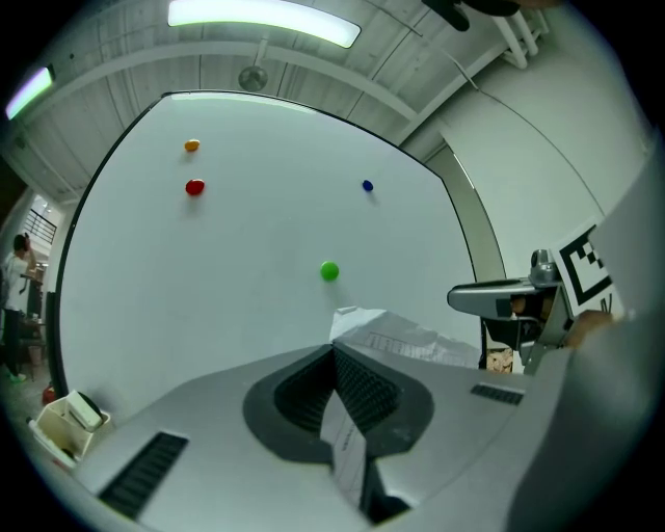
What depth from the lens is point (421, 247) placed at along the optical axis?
1.282 feet

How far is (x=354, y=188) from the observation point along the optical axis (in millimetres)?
336

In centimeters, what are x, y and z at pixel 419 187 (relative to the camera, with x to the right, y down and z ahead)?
(32.3, -28.9, 50.2)

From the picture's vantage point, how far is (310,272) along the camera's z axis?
240 millimetres

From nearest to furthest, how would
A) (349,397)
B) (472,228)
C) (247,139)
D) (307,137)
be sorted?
(349,397) < (247,139) < (307,137) < (472,228)

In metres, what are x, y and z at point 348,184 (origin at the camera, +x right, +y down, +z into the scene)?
(0.038, -0.184, 0.330)

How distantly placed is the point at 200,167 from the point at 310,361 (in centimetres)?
33.6

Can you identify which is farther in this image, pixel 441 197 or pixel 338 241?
pixel 441 197

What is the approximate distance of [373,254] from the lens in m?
0.306

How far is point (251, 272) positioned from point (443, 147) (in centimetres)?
212.0

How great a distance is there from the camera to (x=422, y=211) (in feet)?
1.491

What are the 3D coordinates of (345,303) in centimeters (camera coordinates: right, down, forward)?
(2.2, 6.3, 25.2)

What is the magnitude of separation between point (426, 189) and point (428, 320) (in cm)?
49.6

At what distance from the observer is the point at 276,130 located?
0.292 m

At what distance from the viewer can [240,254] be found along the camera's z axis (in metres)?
0.202

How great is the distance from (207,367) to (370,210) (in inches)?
15.75

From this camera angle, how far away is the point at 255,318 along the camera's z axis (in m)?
0.190

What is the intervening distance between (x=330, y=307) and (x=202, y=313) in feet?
0.596

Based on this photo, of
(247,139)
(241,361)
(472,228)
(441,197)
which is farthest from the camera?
(472,228)

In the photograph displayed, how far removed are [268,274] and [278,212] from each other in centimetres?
10.5

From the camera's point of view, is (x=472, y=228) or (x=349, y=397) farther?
(x=472, y=228)

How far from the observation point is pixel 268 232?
227mm

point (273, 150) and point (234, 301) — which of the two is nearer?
point (234, 301)
